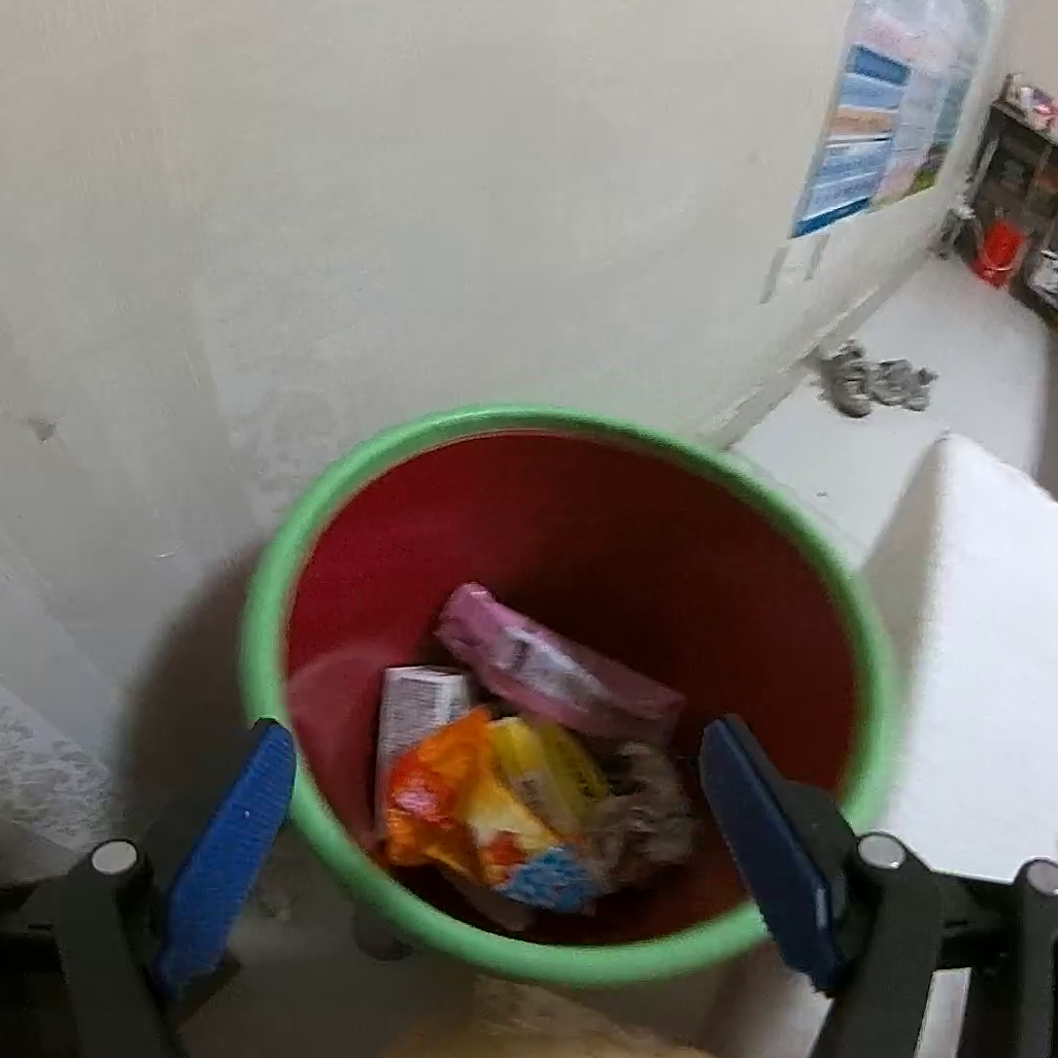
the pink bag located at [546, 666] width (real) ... 4.9 cm
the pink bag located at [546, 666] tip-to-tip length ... 15.4 cm
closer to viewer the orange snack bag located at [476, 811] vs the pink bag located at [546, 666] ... the orange snack bag
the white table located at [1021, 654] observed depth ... 26.3 cm
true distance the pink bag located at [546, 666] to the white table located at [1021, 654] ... 28.1 cm
